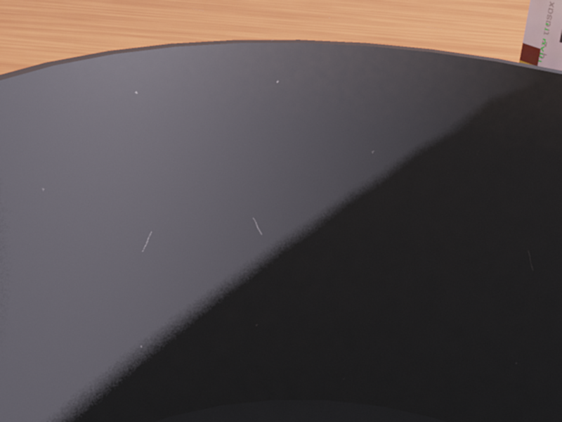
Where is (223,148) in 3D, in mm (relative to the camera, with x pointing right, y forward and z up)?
(-15, 265, 17)

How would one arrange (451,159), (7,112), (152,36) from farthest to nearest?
(152,36), (451,159), (7,112)

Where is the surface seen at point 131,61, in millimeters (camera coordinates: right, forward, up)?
(-36, 242, 36)

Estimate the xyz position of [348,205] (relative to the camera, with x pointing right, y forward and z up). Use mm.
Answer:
(19, 279, 1)

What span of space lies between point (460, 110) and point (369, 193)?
0.112 ft

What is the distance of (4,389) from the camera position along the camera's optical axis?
24.2 cm

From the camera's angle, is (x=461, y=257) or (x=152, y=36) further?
(x=152, y=36)

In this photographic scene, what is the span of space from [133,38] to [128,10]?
0.235 ft

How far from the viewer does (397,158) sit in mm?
273

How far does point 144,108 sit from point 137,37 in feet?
1.39

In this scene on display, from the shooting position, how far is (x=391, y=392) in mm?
302

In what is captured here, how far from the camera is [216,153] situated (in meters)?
0.27

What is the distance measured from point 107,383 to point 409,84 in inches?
4.54

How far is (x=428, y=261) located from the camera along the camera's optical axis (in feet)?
0.93

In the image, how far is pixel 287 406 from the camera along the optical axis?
0.30 meters

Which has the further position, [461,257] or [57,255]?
[461,257]

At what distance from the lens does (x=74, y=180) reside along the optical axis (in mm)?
242

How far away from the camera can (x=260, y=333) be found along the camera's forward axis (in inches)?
11.53

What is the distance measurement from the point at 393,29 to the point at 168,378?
486 mm

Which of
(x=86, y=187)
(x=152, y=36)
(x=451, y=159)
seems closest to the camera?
(x=86, y=187)

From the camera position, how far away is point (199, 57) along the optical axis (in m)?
0.25

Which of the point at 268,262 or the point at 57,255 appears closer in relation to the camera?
the point at 57,255

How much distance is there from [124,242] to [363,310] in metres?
0.07
